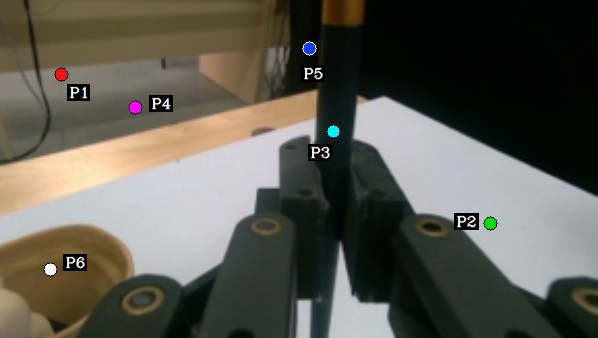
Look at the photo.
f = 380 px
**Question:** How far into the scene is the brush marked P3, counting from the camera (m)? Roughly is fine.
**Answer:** approximately 0.1 m

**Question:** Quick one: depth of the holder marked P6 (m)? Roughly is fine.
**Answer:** approximately 0.2 m

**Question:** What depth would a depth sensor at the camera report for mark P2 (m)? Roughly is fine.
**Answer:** approximately 0.4 m

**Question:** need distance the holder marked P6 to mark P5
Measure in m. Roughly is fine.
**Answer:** approximately 1.4 m

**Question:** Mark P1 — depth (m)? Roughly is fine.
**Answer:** approximately 2.0 m

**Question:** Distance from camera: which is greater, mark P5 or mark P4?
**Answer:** mark P4

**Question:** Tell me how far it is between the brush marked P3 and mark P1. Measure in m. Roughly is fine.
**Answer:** approximately 2.4 m

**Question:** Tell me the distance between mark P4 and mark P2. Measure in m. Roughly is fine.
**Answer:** approximately 1.8 m

